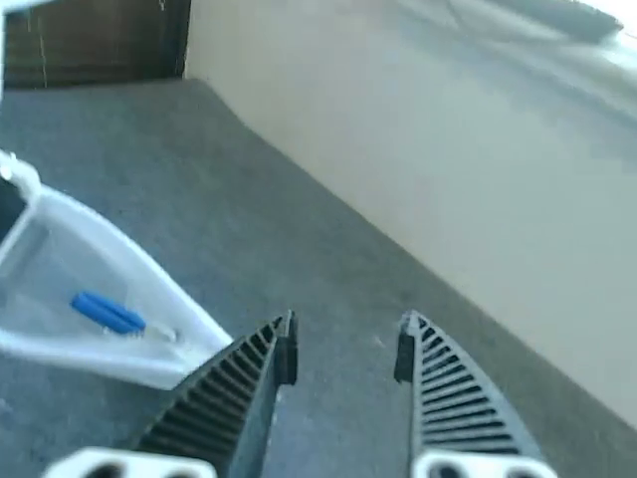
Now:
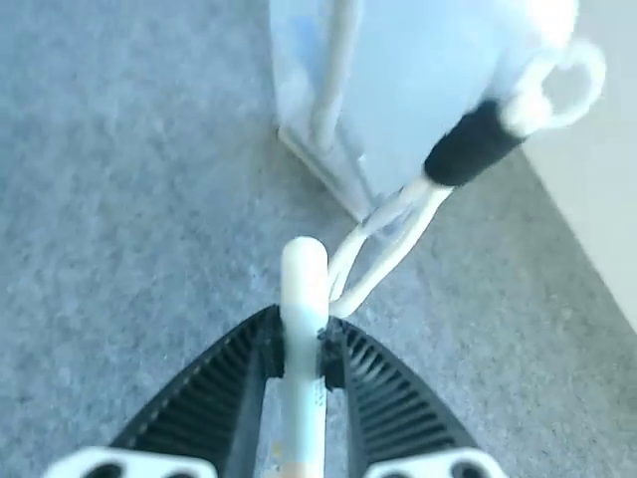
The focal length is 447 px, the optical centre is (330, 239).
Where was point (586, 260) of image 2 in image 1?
[474, 311]
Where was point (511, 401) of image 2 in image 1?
out of view
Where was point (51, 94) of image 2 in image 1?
out of view
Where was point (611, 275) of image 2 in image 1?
[499, 317]
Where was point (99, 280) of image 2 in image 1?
out of view
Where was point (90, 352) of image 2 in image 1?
out of view
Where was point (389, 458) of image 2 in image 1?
on the gripper
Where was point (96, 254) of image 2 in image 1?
out of view
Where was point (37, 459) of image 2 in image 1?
out of view
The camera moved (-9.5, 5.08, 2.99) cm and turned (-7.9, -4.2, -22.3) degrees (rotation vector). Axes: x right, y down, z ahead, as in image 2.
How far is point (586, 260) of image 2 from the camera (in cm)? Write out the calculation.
In image 1: (474, 311)
Lens distortion: small
With the camera's turn undone = (474, 311) rotated by (7.9, 4.2, 22.3) degrees = (480, 307)
Shift in x = 480 - 586 = -106 px
Pixels from centre = 480 - 330 = 150 px
Depth = (focal length × move right - pixels from centre × move ahead) / shift = (447 × (-9.5) - 150 × 2.99) / (-106) = (-4246.5 - 448.5) / (-106) = -4695 / (-106) = 44.3 cm
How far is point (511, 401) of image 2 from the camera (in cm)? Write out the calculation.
In image 1: out of view, so can't triangulate
Depth by eye ≈ 31.1 cm
